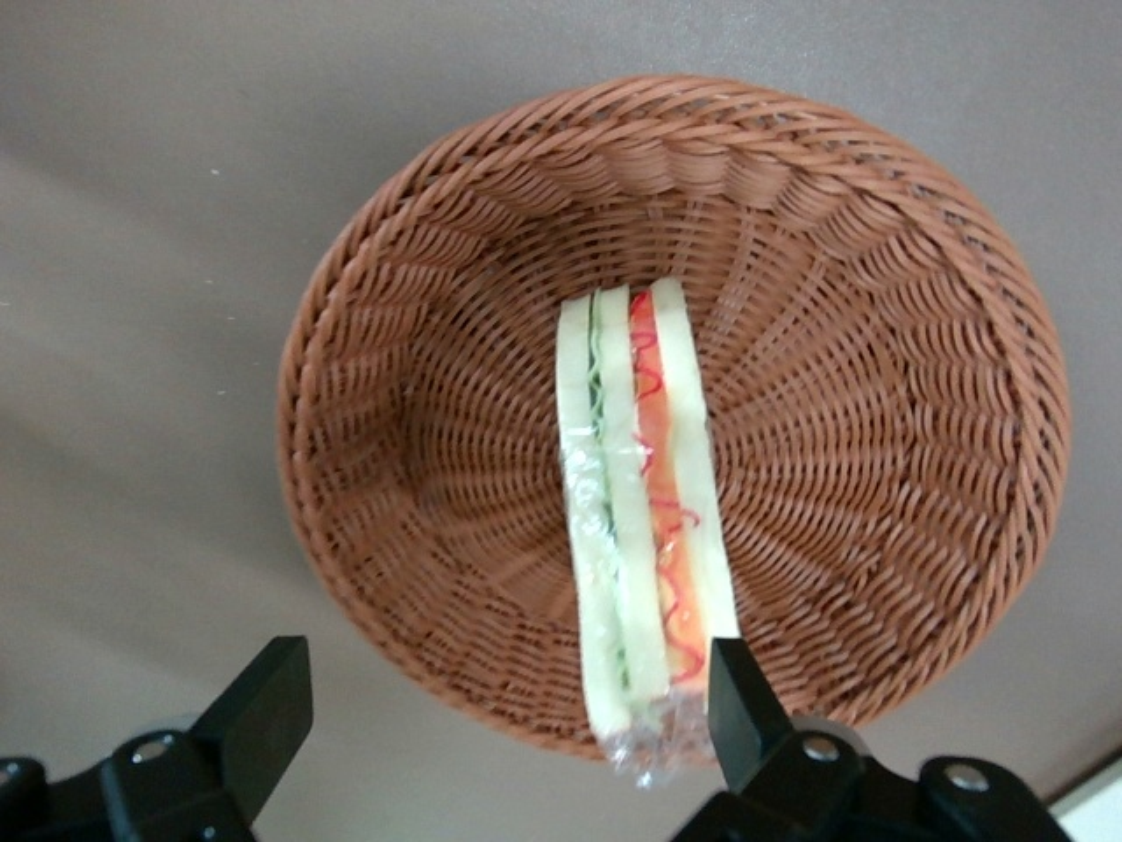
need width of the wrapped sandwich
1.9 inches
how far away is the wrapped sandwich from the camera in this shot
8.5 inches
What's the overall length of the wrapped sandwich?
6.4 inches
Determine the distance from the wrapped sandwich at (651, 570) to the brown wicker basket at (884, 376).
5.2 inches
